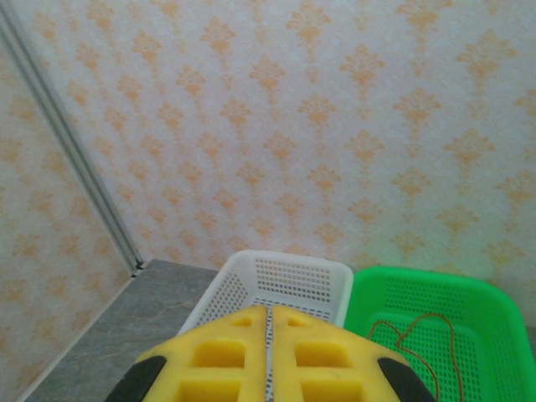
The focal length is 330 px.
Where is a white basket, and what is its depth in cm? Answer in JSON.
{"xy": [313, 285], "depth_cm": 67.1}
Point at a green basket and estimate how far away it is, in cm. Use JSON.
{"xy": [492, 347], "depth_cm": 52.6}
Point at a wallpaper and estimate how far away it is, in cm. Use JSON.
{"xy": [358, 133], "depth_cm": 50.1}
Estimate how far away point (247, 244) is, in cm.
73.9
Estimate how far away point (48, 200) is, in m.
0.719
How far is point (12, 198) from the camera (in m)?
0.652
